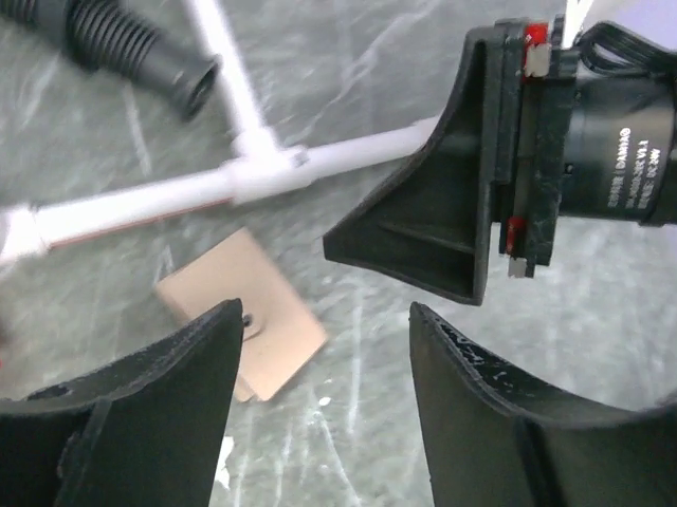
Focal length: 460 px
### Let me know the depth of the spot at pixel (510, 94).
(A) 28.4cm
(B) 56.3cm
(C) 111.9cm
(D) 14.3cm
(D) 14.3cm

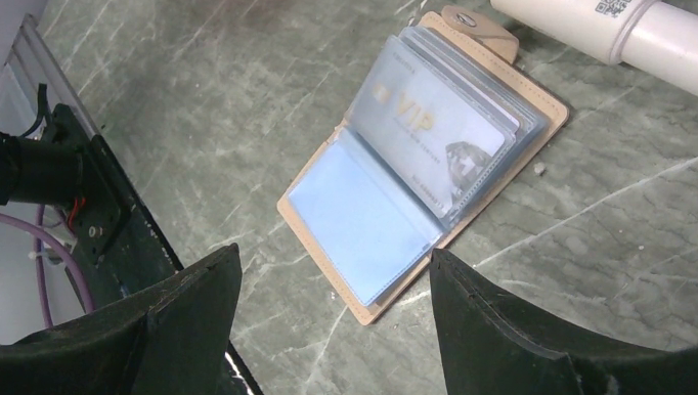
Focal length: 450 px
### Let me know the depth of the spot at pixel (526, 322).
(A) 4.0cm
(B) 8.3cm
(B) 8.3cm

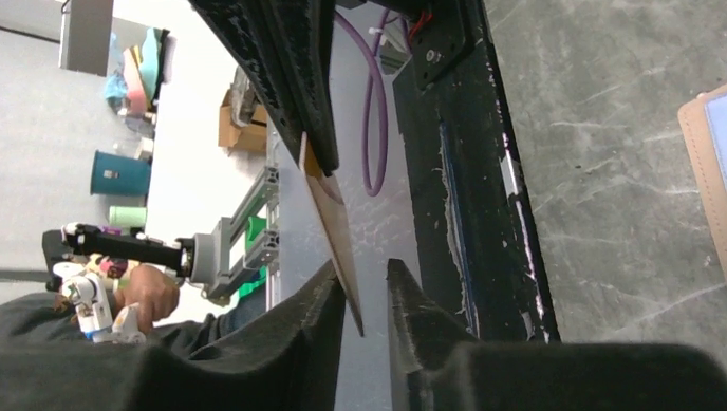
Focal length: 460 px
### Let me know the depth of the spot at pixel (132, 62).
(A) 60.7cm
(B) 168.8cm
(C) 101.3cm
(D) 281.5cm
(D) 281.5cm

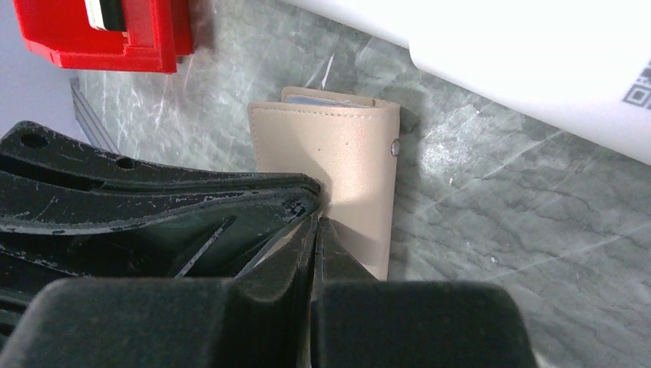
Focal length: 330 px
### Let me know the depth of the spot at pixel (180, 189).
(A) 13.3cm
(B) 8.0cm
(A) 13.3cm

